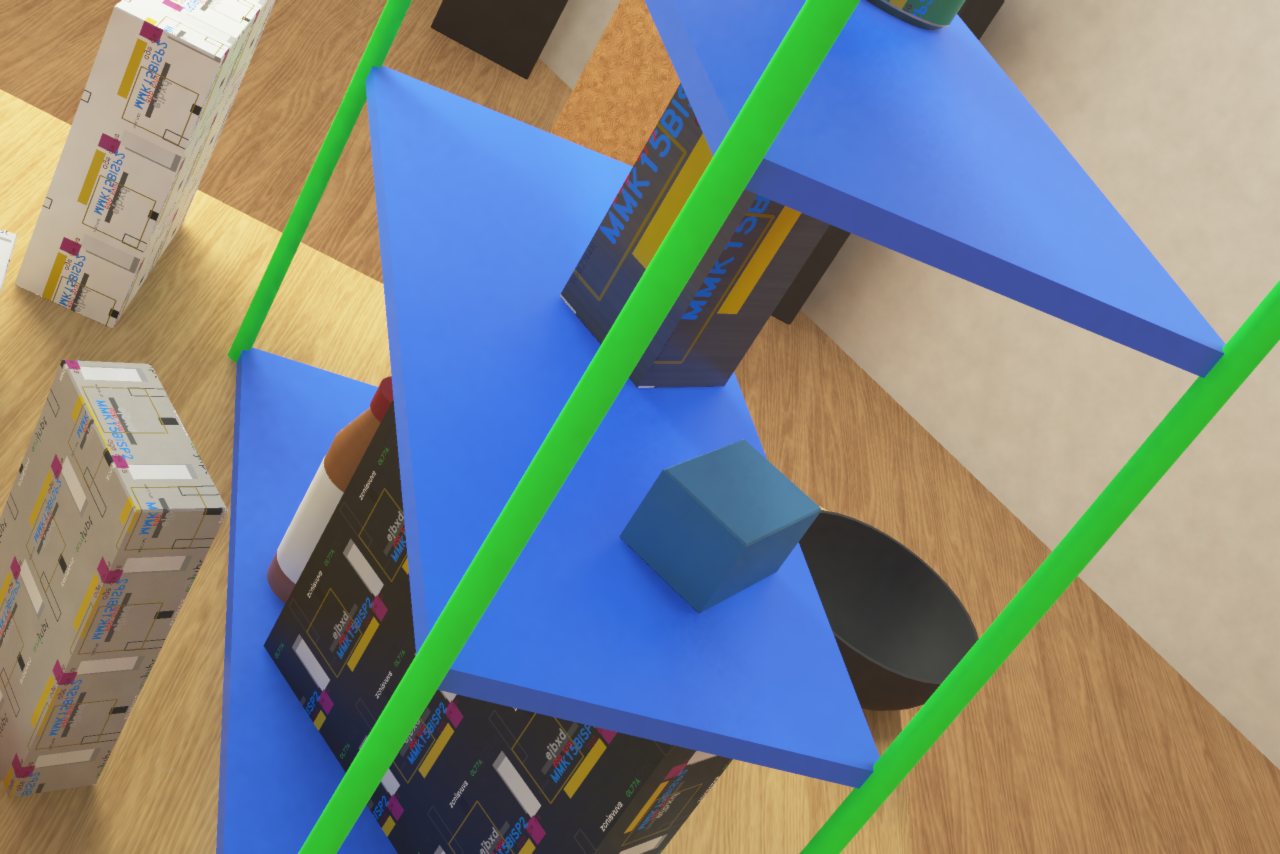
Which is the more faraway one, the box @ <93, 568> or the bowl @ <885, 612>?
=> the bowl
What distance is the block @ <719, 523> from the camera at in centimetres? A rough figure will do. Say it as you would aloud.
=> sixty-two centimetres
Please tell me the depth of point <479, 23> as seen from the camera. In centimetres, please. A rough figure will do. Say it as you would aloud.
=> four hundred fourteen centimetres
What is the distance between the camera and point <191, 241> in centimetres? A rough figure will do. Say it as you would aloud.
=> one hundred nine centimetres
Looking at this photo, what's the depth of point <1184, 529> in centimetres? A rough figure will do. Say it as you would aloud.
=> three hundred thirty-four centimetres
